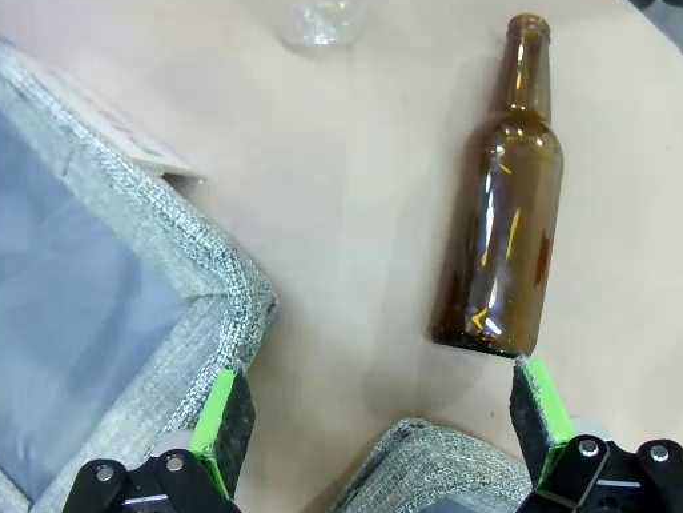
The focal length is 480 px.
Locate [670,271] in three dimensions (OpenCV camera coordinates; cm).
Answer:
(22.5, 1.1, 27.9)

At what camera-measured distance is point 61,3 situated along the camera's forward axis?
0.260m

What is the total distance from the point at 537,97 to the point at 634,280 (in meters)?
0.137

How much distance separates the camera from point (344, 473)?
0.807 ft

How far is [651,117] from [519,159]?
15.9 cm

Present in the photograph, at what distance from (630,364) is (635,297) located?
1.72 inches

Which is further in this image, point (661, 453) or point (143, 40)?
point (143, 40)

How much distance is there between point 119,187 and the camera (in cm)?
15.9

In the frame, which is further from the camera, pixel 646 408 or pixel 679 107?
pixel 679 107

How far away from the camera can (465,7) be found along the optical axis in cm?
28.4

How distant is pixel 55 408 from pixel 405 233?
0.220m

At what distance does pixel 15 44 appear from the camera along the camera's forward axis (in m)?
0.254

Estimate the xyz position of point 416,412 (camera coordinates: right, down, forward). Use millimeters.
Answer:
(40, 85, 253)

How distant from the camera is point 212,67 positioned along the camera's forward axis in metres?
0.264

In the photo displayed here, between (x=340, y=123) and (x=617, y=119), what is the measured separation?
193 millimetres

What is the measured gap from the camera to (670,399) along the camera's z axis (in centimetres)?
26.9

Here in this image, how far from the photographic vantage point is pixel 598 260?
0.274 meters

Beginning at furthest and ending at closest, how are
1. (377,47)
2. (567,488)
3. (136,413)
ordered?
(377,47) > (136,413) > (567,488)

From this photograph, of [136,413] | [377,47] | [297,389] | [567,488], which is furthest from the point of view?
[377,47]

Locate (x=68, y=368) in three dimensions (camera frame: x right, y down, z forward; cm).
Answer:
(-15.0, 6.1, 23.1)

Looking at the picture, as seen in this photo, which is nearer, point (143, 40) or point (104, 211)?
point (104, 211)

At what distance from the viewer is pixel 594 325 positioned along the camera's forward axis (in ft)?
0.881

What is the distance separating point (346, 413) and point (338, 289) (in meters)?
0.067
